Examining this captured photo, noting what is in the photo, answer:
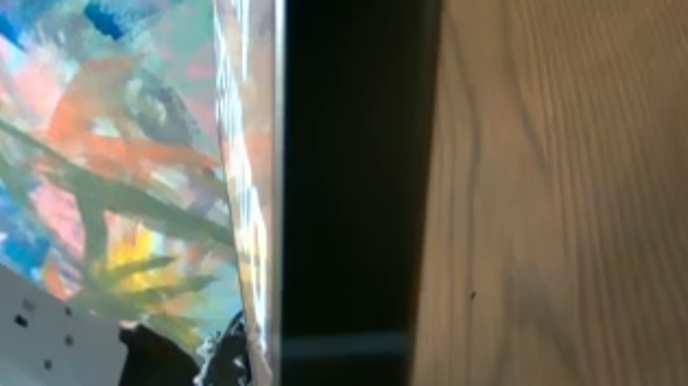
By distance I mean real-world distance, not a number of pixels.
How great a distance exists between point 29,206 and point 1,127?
18.8 centimetres

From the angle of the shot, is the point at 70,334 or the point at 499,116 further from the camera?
the point at 499,116

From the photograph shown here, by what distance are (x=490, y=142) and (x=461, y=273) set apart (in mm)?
100

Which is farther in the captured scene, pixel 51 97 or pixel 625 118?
pixel 51 97

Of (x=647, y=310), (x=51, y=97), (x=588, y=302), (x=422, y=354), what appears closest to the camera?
(x=647, y=310)

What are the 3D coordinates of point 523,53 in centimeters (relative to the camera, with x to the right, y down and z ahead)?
(12.9, -10.3, 52.7)

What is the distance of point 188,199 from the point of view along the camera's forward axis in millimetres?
1179

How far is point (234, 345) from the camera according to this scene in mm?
88

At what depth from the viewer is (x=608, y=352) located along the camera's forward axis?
346 mm

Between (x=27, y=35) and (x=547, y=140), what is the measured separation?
79.3 cm

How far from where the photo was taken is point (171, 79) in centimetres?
100.0

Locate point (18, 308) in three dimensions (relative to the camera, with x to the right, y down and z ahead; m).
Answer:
(-0.172, 0.061, 0.365)

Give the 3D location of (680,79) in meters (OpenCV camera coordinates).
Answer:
(0.173, -0.060, 0.384)

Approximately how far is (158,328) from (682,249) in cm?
127.1

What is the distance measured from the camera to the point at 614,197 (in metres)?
0.39

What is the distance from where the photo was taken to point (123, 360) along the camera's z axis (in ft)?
1.31

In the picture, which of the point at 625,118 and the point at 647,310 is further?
the point at 625,118

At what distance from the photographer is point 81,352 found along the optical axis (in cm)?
38.4

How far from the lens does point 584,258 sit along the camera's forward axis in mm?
385

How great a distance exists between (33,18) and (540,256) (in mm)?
806

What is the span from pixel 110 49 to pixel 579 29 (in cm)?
69.7

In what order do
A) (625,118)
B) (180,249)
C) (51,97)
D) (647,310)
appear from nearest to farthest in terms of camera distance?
(647,310), (625,118), (51,97), (180,249)

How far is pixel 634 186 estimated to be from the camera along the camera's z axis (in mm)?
379
